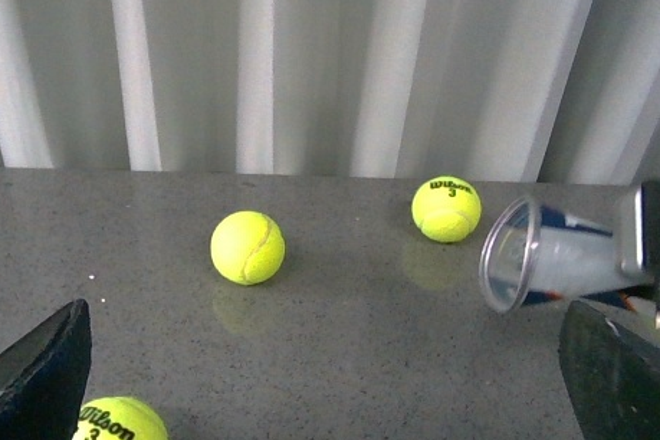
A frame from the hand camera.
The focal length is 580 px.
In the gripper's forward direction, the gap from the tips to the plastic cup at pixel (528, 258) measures 19 cm.
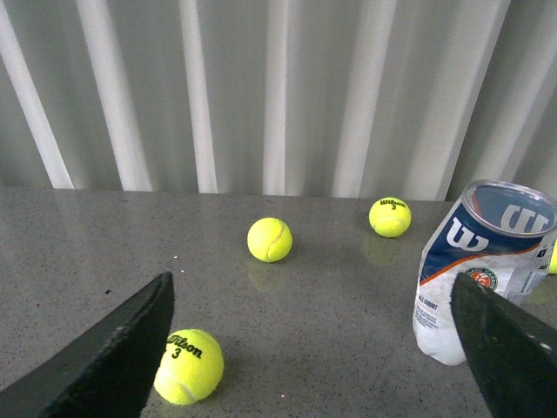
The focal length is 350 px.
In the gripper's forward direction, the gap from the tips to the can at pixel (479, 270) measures 17 cm.
